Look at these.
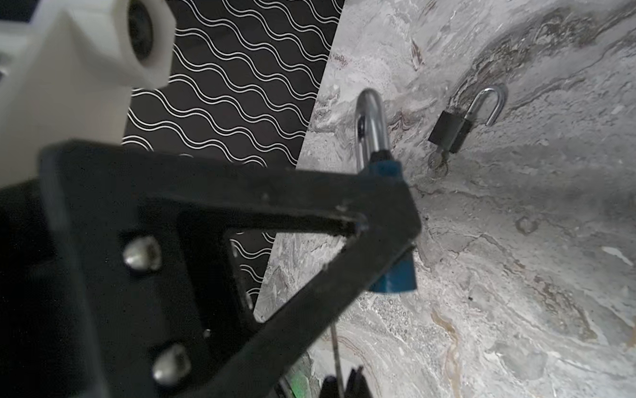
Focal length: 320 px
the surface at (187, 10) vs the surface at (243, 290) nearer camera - The surface at (243, 290).
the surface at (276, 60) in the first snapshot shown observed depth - 0.667m.
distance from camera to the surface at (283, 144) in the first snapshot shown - 0.683m.
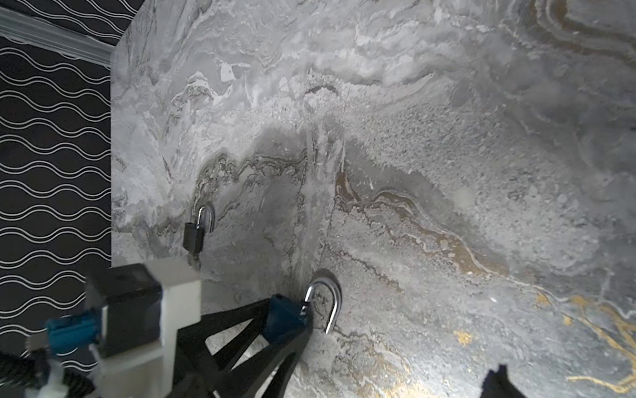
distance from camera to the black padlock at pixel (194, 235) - 0.398m.
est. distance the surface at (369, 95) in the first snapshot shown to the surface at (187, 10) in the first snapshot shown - 0.618m.
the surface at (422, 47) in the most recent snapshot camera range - 0.201m.
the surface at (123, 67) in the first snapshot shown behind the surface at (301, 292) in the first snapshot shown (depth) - 0.035m.
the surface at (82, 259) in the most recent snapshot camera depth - 0.703m.
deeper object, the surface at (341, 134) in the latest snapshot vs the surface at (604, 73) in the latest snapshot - The surface at (341, 134) in the latest snapshot.
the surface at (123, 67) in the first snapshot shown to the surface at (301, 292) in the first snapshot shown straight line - 0.090m.
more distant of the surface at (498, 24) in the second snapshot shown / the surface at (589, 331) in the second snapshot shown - The surface at (498, 24) in the second snapshot shown.
